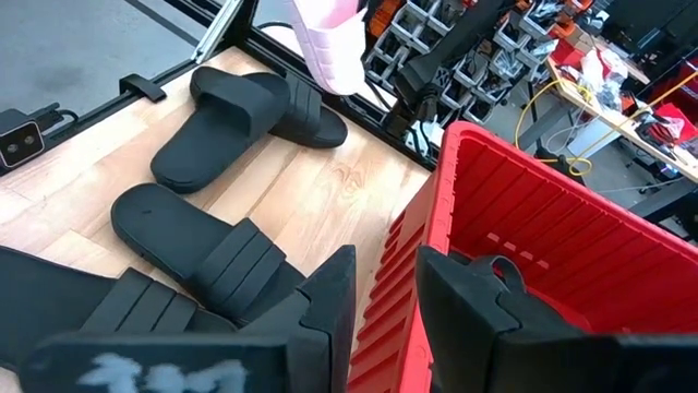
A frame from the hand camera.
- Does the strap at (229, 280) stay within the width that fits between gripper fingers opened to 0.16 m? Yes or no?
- yes
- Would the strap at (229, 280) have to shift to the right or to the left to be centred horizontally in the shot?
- right
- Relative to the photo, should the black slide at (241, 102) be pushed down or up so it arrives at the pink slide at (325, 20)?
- up
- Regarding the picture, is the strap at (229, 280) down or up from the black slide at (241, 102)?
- down
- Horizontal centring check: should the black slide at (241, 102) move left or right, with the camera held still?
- right
